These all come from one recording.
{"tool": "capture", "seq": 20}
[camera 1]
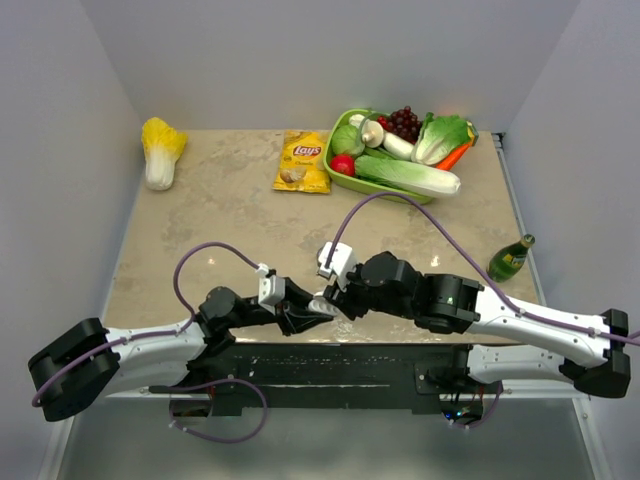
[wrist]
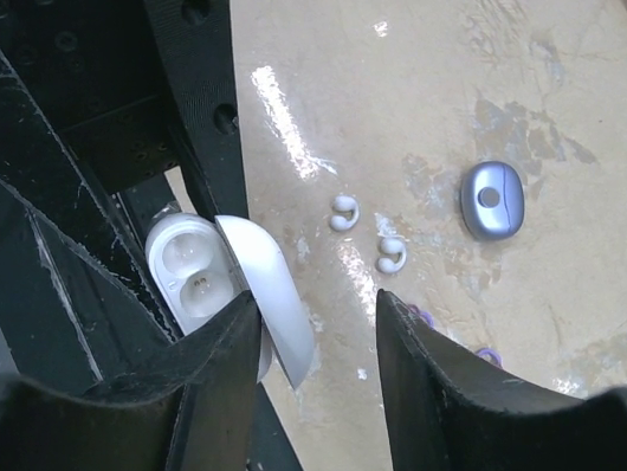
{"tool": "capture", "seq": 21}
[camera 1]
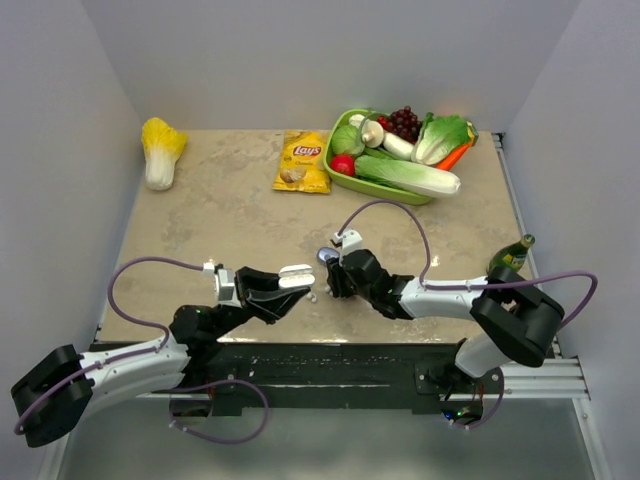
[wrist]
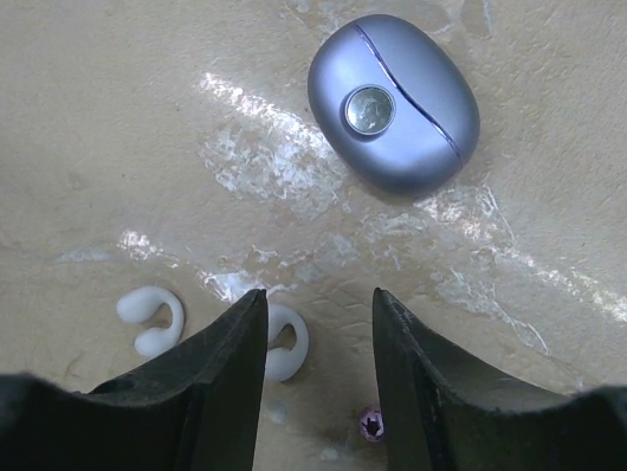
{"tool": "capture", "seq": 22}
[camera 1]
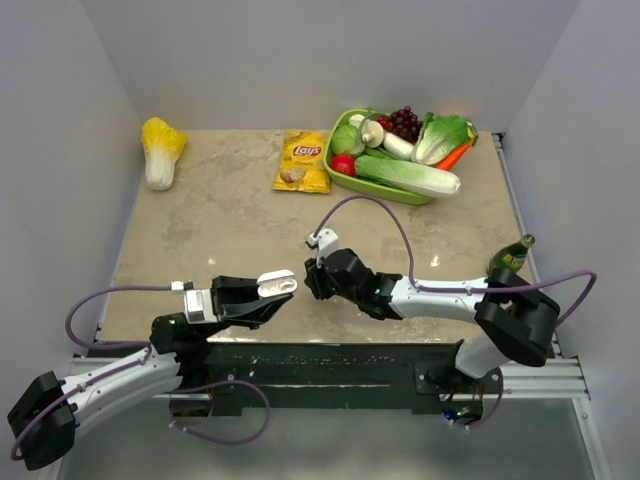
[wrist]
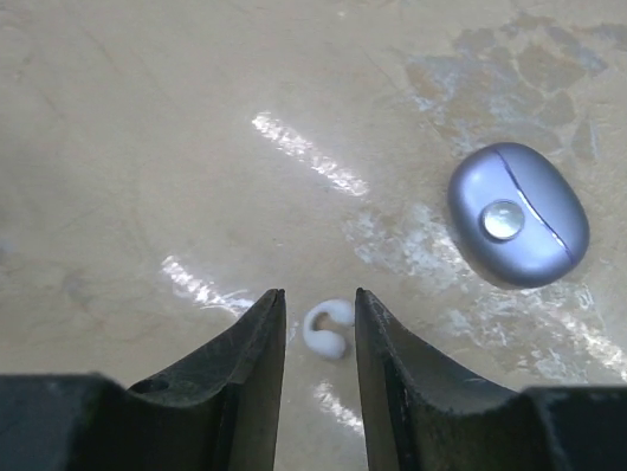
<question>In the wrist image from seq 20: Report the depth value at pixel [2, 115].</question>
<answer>Roughly 107 mm.</answer>
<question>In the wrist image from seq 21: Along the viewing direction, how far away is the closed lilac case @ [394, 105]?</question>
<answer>The depth is 147 mm.</answer>
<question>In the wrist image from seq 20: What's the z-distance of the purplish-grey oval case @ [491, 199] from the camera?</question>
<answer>I'd estimate 356 mm.</answer>
